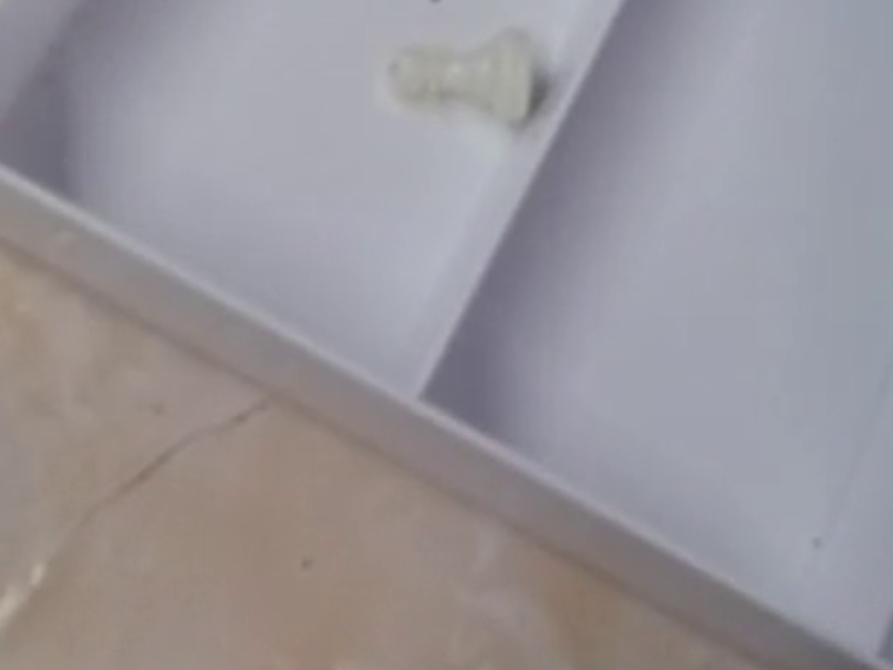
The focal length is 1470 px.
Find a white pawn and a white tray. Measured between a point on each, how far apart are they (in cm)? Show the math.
White pawn: pixel (489, 76), depth: about 25.3 cm
White tray: pixel (689, 322), depth: about 25.2 cm
Gap in the image plane: about 5.5 cm
Depth gap = 25.3 - 25.2 = 0.1 cm
Straight-line distance = sqrt(gap in the image plane^2 + depth gap^2) = sqrt(5.5^2 + 0.1^2) = 5.5 cm
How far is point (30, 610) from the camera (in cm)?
22.7
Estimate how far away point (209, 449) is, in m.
0.236
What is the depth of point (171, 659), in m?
0.229
